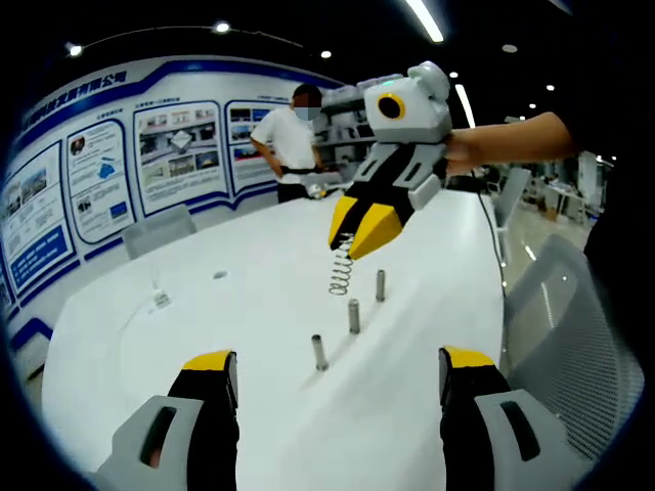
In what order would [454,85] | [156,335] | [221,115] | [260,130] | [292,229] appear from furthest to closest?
1. [454,85]
2. [221,115]
3. [260,130]
4. [292,229]
5. [156,335]

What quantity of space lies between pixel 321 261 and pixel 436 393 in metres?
0.398

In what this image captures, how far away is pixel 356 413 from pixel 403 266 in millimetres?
350

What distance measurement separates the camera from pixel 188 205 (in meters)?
1.760

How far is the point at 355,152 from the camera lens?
10.218ft

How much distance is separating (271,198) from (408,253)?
7.632 ft

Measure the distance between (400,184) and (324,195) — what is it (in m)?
1.233

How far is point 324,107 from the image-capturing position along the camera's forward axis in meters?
2.525

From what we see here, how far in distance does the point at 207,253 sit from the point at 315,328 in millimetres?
535

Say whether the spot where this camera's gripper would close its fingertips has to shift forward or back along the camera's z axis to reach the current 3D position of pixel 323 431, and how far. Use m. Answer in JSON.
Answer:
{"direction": "forward", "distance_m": 0.053}

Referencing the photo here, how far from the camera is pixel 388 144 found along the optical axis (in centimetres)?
20.4

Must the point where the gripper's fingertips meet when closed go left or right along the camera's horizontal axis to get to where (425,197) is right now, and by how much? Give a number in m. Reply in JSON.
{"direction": "right", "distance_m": 0.071}

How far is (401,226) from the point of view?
0.169 metres

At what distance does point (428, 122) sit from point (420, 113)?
0.035ft

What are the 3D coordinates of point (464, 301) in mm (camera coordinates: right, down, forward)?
(237, 91, 335)

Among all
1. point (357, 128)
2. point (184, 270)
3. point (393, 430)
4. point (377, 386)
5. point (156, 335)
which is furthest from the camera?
point (357, 128)

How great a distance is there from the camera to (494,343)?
0.234 metres

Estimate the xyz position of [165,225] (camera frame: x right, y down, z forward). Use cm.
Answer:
(-84.7, -12.8, 84.6)

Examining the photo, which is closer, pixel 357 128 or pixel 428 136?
pixel 428 136

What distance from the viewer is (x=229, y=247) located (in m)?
0.683

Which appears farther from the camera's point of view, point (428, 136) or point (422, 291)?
point (422, 291)

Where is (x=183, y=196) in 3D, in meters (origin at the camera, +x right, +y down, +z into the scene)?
(-1.457, -0.526, 1.696)

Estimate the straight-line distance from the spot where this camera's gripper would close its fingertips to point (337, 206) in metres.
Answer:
0.125

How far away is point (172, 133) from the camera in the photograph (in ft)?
4.586

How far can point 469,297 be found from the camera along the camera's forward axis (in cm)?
34.3

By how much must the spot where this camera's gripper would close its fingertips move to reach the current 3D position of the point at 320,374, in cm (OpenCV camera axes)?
(-2.0, 9.8, 12.6)

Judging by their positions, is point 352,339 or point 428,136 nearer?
point 428,136
